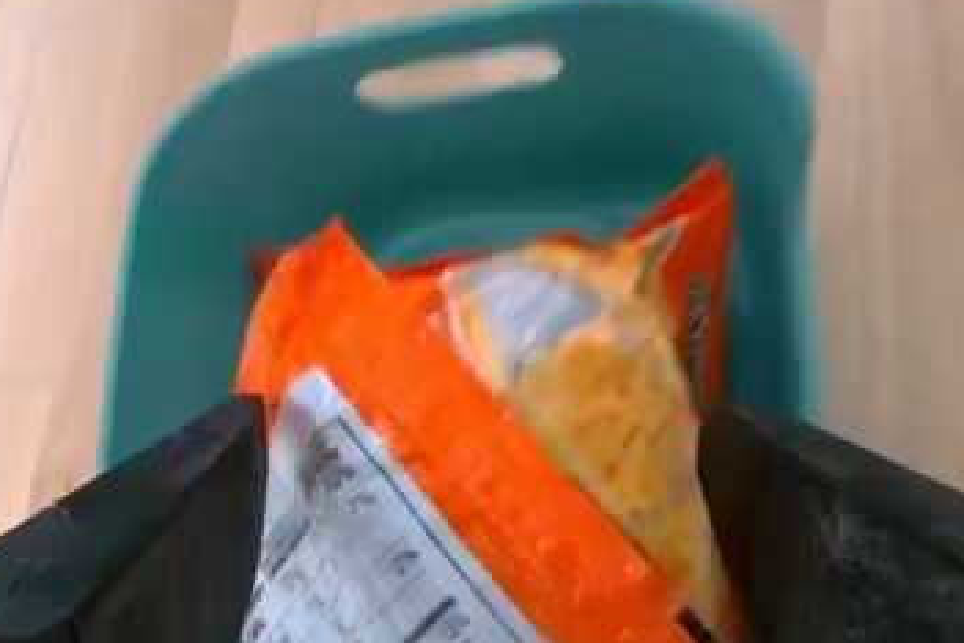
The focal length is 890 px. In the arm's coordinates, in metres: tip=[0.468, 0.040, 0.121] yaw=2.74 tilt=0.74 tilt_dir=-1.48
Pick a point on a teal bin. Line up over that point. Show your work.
Teal bin: pixel (523, 160)
Spot straight below the gripper: (653, 502)
Error right in the image ~ -0.021 m
Error up in the image ~ 0.083 m
Image right, in the arm's axes = (cos(yaw), sin(yaw)) = (cos(2.74), sin(2.74)) = (-0.920, 0.391)
Image up, in the arm's axes = (-sin(yaw), cos(yaw)) = (-0.391, -0.920)
Move = error right * image right + error up * image up = -0.021 * (-0.920, 0.391) + 0.083 * (-0.391, -0.920) = (-0.013, -0.085) m
New position = tip + move = (0.468, 0.040) + (-0.013, -0.085) = (0.455, -0.045) m
Length of the move = sqrt((-0.013)**2 + (-0.085)**2) = 0.086 m
Lined up to begin with (within 0.02 m)? 0.086 >= 0.02, so no
